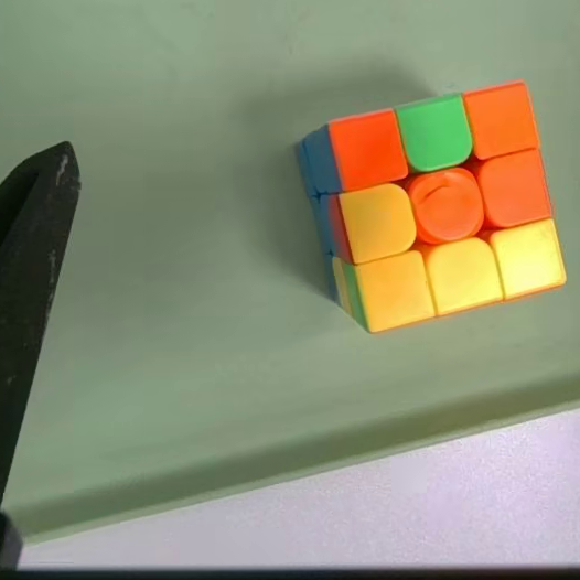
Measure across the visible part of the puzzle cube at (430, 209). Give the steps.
Real size ≈ 5.4 cm
Edge pixels: (408, 104), (453, 312)
Apparent size = √((453 - 408)² + (312 - 104)²) = 213 px
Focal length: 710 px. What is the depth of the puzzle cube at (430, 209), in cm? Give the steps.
Depth = focal length · real size / apparent size = 710 · 5.4 / 213 = 18.0 cm
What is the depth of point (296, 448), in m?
0.23
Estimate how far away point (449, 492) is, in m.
0.24
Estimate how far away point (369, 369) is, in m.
0.24
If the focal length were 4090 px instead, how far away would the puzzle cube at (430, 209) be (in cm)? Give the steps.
Depth = focal length · real size / apparent size = 4090 · 5.4 / 213 = 103.7 cm
